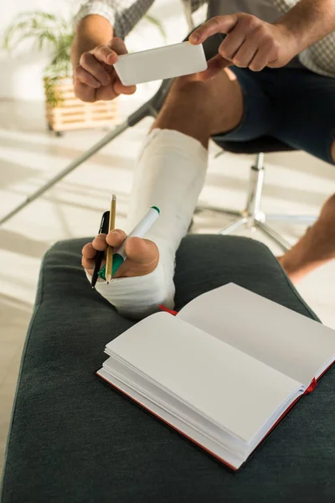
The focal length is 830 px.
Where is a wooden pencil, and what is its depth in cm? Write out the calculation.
Location: (110, 248)
Edge pixels: (107, 283), (114, 194)
Size in the image = sqrt((114 - 107)**2 + (283 - 194)**2) = 89 px
True size ~ 11.2 cm
Depth = focal length * true size / size in the image = 830 * 11.2 / 89 = 104.4 cm
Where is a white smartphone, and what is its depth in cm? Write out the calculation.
Location: (161, 63)
Edge pixels: (116, 71), (204, 55)
Size in the image = sqrt((204 - 116)**2 + (71 - 55)**2) = 89 px
True size ~ 12.7 cm
Depth = focal length * true size / size in the image = 830 * 12.7 / 89 = 118.4 cm
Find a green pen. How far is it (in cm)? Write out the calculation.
Location: (134, 233)
Edge pixels: (102, 278), (157, 207)
Size in the image = sqrt((157 - 102)**2 + (278 - 207)**2) = 90 px
True size ~ 11.9 cm
Depth = focal length * true size / size in the image = 830 * 11.9 / 90 = 109.7 cm
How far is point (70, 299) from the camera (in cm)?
118.9
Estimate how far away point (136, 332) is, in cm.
103.8
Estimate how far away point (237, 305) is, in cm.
112.7
